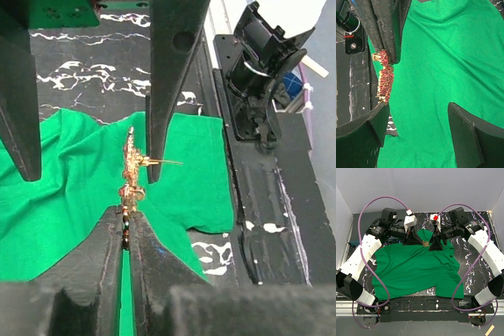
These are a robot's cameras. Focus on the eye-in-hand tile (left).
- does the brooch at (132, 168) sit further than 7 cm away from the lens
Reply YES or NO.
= YES
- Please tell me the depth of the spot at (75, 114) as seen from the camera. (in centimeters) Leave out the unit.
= 50
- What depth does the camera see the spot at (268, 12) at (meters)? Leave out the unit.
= 0.46
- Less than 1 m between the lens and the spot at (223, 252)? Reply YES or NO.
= YES
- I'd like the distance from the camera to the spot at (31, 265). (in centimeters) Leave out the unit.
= 41
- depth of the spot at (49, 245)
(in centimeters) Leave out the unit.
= 43
